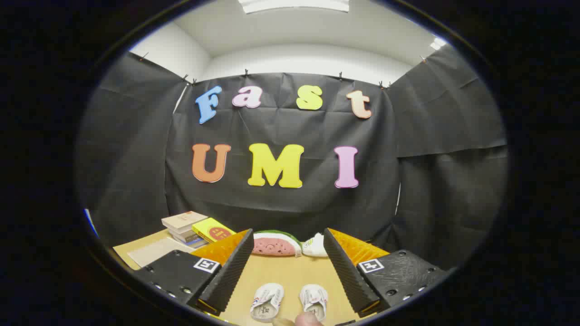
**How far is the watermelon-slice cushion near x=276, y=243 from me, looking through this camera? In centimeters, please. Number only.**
57.9

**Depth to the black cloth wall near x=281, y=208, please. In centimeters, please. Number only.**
88.2

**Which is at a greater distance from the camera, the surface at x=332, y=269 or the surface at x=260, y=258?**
surface at x=260, y=258

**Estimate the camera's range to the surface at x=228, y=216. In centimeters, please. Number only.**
87.2

